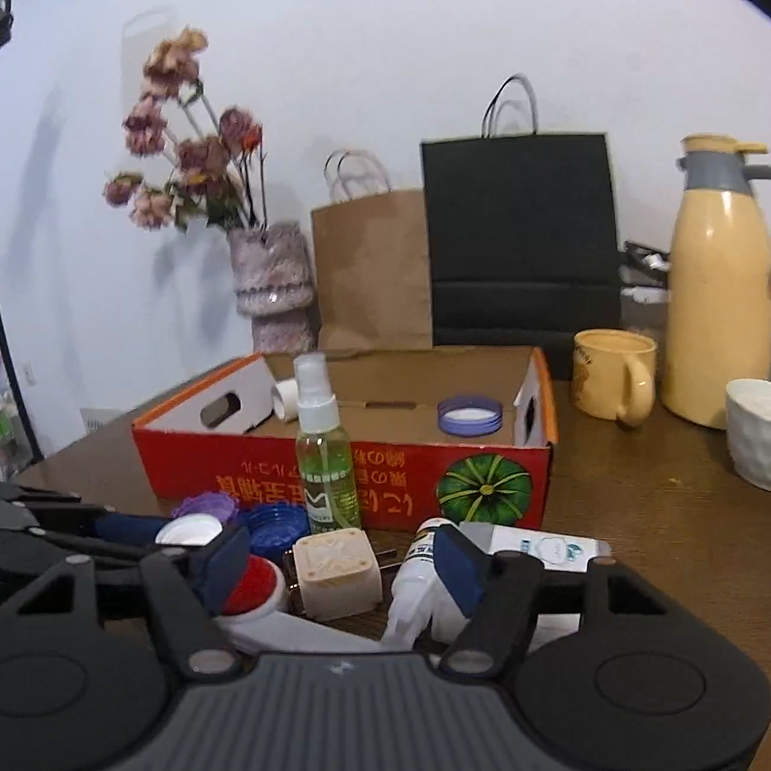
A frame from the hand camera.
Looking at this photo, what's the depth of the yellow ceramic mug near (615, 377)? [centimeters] approximately 38 cm
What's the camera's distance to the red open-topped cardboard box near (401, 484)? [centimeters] approximately 28 cm
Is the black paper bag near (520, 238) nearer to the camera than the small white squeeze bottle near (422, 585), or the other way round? the small white squeeze bottle
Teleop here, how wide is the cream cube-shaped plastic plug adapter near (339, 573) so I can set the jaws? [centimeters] approximately 4 cm
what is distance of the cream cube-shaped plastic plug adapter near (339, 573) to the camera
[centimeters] approximately 22 cm
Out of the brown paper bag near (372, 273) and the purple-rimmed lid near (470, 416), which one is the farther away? the brown paper bag
